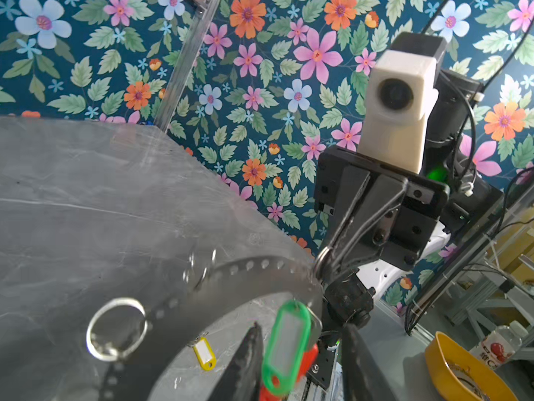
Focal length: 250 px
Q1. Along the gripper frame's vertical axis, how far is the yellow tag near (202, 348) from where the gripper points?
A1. The TCP, moving up or down in the gripper's own frame to center on the yellow tag near (202, 348), needs to go 26.3 centimeters down.

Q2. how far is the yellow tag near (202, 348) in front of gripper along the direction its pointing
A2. The approach depth from the fingertips to the yellow tag near (202, 348) is about 17.5 centimeters.

